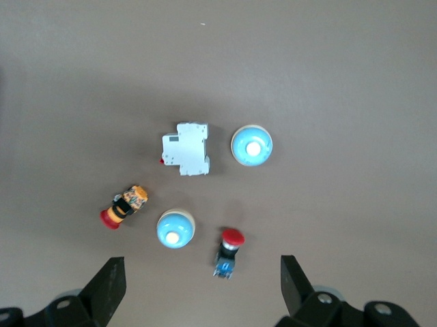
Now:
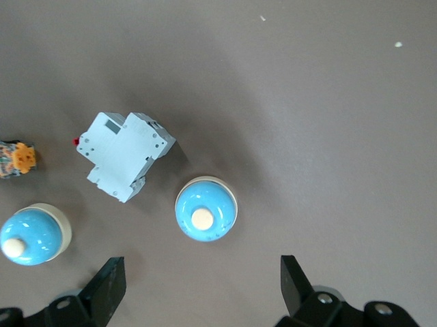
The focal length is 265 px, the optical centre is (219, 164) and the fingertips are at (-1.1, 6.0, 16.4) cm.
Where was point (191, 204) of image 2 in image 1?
[242, 147]
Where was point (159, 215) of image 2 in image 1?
[230, 169]
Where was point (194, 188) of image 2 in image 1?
[237, 139]
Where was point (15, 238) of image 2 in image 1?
[169, 233]
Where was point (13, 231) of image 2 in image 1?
[164, 231]
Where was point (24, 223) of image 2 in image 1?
[166, 224]
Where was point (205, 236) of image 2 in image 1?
[261, 157]
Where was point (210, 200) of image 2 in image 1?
[250, 137]
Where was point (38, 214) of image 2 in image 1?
[169, 216]
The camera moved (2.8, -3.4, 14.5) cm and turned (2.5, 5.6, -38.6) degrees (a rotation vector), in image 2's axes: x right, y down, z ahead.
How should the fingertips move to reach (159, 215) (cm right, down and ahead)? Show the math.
Same point in image 1: (230, 169)
Lens distortion: small
With the camera's turn undone = (230, 169) rotated by (-2.5, -5.6, 38.6) degrees = (197, 177)
Disparity in x = 197 - 159 = 38 px
Pixels from centre = 197 - 219 = -22 px
Depth = (focal length * move right - pixels from centre * move ahead) / disparity = (265 * 2.8 - (-22) * 14.5) / 38 = (742 - (-319)) / 38 = 1061 / 38 = 27.9 cm
Right of the camera = (x - centre x) * depth / focal length = (159 - 219) * 27.9 / 265 = -6.3 cm
Down from the camera = (y - centre y) * depth / focal length = (215 - 164) * 27.9 / 265 = 5.4 cm
From the fingertips = (right, down, depth) - fingertips = (-6.3, 5.4, 27.9) - (-1.1, 6.0, 16.4) = (-5.2, -0.6, 11.5) cm
Would closing now pinch that exact spot? no
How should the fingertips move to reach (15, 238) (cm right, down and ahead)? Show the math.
Same point in image 1: (169, 233)
Lens distortion: small
With the camera's turn undone = (169, 233) rotated by (-2.5, -5.6, 38.6) degrees = (105, 190)
Disparity in x = 105 - 15 = 90 px
Pixels from centre = 105 - 219 = -114 px
Depth = (focal length * move right - pixels from centre * move ahead) / disparity = (265 * 2.8 - (-114) * 14.5) / 90 = (742 - (-1653)) / 90 = 2395 / 90 = 26.6 cm
Right of the camera ≈ -20.8 cm
Down from the camera ≈ 7.6 cm
From the fingertips = (right, down, depth) - fingertips = (-20.8, 7.6, 26.6) - (-1.1, 6.0, 16.4) = (-19.7, 1.6, 10.2) cm
Would closing now pinch that exact spot? no
